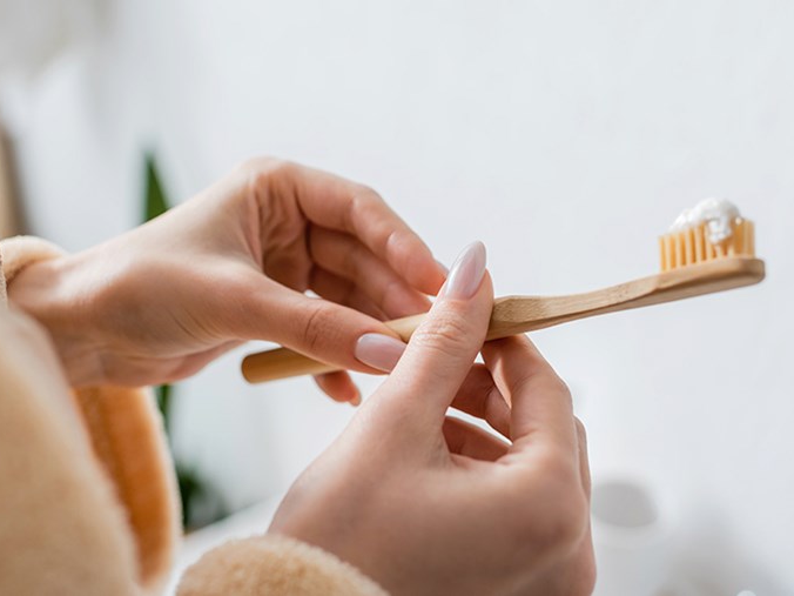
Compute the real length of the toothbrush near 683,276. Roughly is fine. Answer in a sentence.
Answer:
The real-world length of the toothbrush near 683,276 comes to approximately 17 cm.
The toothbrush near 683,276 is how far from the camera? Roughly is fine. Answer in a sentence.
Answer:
Measured from the camera, the toothbrush near 683,276 is 35 cm away.
